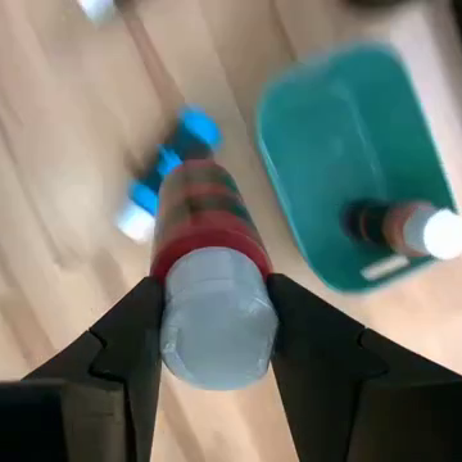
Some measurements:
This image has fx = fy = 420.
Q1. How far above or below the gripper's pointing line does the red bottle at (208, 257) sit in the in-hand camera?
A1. 15 millimeters up.

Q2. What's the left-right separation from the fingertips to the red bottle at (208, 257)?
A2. 5 millimeters to the left.

